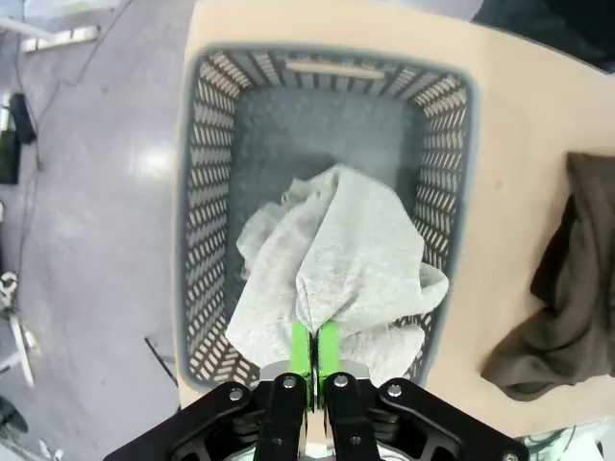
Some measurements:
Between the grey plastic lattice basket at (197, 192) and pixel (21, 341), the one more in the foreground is the grey plastic lattice basket at (197, 192).
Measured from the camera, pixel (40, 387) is five feet away.
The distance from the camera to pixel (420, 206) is one foot.
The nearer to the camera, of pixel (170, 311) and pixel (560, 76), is pixel (560, 76).
